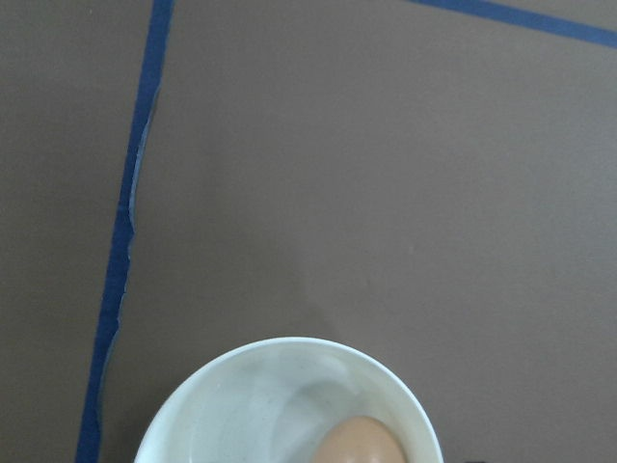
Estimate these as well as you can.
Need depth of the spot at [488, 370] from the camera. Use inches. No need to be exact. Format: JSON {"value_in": 9}
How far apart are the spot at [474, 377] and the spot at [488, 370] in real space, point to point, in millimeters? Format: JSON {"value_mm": 8}
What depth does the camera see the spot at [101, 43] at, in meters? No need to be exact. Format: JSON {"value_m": 0.22}
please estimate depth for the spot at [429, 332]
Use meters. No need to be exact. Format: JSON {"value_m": 0.23}
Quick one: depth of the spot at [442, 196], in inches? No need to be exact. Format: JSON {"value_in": 9}
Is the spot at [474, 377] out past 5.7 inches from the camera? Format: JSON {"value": true}
